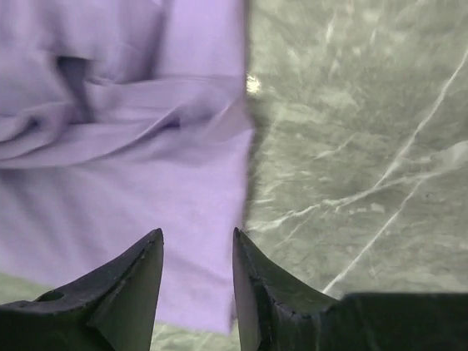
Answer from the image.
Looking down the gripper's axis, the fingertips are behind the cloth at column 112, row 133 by 4 inches.
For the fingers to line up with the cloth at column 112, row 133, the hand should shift 3 inches to the left.
